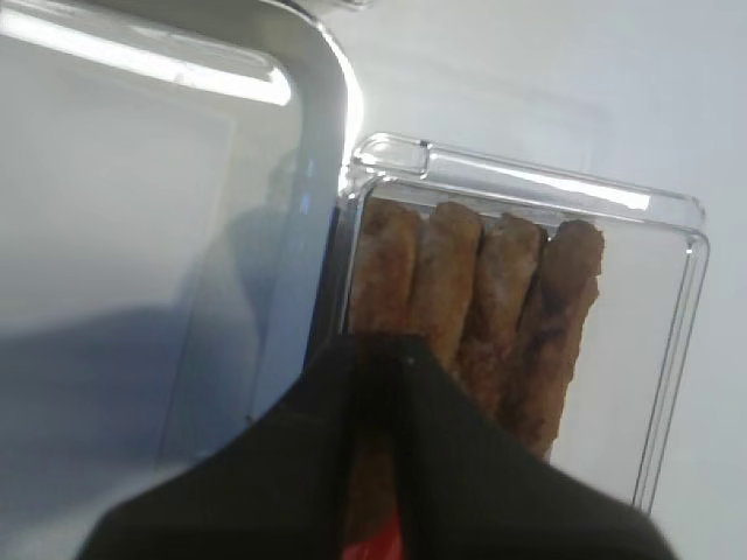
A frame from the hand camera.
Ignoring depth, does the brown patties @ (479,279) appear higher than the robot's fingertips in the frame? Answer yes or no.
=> Yes
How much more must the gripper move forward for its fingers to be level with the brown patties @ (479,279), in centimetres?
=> 4.5
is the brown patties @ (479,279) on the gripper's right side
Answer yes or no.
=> Yes
